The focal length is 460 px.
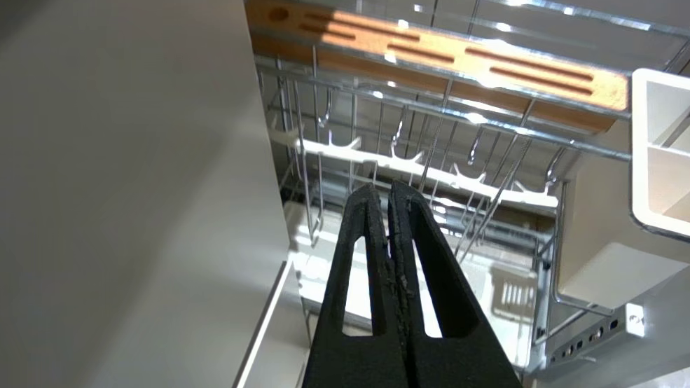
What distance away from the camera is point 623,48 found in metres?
0.579

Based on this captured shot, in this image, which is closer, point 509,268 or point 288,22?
point 288,22

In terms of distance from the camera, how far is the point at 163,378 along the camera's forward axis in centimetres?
23.5

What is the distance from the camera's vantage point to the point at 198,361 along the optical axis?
0.917ft

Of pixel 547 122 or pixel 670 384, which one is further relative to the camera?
pixel 670 384

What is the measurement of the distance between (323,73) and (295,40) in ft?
0.133

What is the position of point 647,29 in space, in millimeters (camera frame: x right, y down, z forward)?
(360, -195, 550)

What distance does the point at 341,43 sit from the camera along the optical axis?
1.380ft

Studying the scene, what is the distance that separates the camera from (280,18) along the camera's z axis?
0.444 metres

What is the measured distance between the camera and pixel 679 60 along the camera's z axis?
0.572 metres

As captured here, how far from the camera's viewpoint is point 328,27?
1.413 feet

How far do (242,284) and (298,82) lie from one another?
221 millimetres

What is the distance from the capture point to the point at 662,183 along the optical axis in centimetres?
38.4

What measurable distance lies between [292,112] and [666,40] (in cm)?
46.0

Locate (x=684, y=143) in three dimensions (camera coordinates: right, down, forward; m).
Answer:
(0.313, -0.046, 0.421)

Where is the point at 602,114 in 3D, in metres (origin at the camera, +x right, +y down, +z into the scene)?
(0.221, -0.068, 0.395)

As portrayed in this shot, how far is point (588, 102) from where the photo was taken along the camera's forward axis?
389 millimetres

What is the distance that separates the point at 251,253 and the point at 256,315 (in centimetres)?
8.0

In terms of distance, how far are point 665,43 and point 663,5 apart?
0.053 m

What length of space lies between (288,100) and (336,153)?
3.00 inches

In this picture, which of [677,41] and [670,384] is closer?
[677,41]
